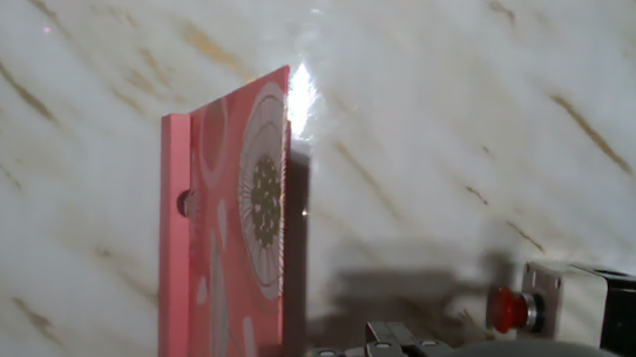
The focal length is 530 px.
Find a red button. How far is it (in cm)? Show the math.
Location: (508, 303)
Opposite edges: (509, 289), (511, 327)
Apparent span = sqrt((511 - 509)^2 + (327 - 289)^2) = 38 px
Physical span ≈ 2.8 cm
Depth = focal length * physical span / apparent span = 530 * 2.8 / 38 = 39.1 cm
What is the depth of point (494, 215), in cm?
43.3
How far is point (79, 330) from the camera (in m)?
0.448
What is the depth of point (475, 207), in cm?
43.2
